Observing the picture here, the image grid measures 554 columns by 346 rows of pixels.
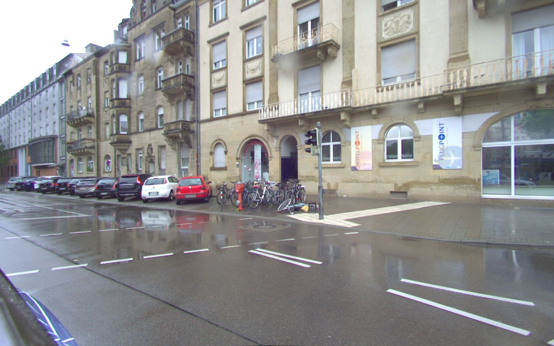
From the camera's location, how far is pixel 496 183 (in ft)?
38.8

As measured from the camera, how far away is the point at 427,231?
13.0m

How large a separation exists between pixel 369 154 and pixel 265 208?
601 cm

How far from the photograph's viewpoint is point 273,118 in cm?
1716

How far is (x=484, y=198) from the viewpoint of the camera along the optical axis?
11786 mm

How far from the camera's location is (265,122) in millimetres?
17633

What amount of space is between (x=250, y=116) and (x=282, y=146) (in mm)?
3247

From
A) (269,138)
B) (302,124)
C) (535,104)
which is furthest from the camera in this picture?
(269,138)

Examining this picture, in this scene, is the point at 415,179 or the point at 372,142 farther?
the point at 372,142

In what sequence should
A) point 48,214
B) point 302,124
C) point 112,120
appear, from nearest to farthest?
point 48,214 → point 302,124 → point 112,120

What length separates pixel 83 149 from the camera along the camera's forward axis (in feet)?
113

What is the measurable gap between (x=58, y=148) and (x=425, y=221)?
166ft

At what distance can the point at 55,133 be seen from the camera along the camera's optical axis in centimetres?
4504

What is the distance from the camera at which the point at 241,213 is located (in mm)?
11847

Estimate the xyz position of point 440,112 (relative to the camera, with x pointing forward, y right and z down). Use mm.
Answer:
(12709, 7400, -2568)

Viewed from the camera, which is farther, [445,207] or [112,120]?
[112,120]

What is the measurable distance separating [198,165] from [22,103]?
5721cm

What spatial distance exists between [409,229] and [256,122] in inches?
438

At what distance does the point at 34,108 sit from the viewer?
5237 cm

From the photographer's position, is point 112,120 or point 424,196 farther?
point 112,120

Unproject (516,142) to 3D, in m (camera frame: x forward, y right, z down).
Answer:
(11.30, 9.58, -1.11)

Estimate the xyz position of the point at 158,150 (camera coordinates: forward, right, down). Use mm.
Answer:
(26854, -10678, -1918)

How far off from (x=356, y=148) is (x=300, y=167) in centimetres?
357
